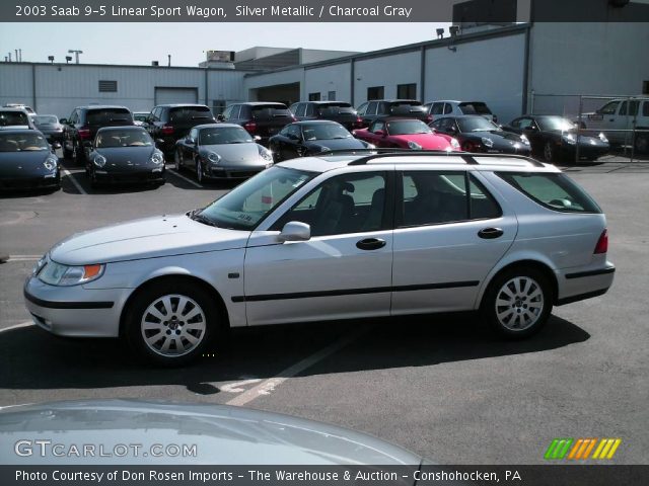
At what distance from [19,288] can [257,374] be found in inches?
150

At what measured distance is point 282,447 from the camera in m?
2.29

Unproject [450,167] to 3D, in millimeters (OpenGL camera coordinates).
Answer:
(1070, 640, -6254)

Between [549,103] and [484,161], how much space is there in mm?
23816

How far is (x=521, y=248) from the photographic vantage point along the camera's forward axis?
20.0 feet

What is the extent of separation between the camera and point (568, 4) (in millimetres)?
29250

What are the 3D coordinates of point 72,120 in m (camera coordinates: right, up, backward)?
(-8.01, 3.88, -23.45)

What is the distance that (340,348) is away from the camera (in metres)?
6.04

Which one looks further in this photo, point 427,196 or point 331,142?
point 331,142

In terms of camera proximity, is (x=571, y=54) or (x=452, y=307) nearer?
(x=452, y=307)

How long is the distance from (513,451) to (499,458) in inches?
5.2

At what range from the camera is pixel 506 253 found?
239 inches

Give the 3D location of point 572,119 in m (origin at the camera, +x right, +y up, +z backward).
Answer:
(9.54, 4.74, -28.39)

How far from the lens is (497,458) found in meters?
4.03

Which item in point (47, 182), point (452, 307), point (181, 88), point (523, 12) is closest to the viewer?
point (452, 307)

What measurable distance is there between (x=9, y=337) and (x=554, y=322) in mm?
4822

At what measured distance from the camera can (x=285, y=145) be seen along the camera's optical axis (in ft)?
65.8

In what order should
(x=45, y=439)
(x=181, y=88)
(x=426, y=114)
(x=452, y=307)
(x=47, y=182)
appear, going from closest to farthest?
1. (x=45, y=439)
2. (x=452, y=307)
3. (x=47, y=182)
4. (x=426, y=114)
5. (x=181, y=88)

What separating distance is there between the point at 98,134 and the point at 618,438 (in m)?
16.5

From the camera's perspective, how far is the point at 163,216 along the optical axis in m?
6.61

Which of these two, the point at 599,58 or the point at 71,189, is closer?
the point at 71,189

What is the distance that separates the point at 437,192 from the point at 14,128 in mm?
14936

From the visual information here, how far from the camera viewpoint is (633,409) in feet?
15.6
